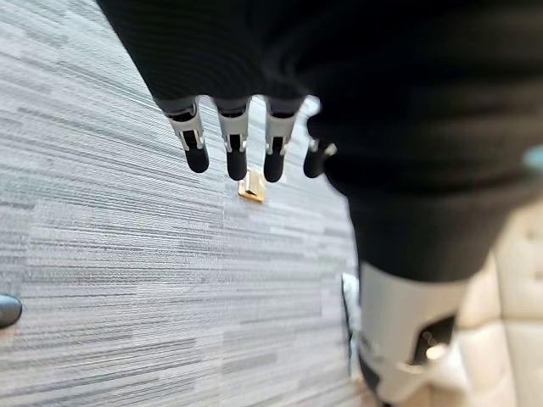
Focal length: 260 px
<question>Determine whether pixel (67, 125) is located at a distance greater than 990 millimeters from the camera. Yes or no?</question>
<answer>no</answer>
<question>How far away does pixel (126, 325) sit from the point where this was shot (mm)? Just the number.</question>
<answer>579</answer>
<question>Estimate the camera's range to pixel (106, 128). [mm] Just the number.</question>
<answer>603</answer>
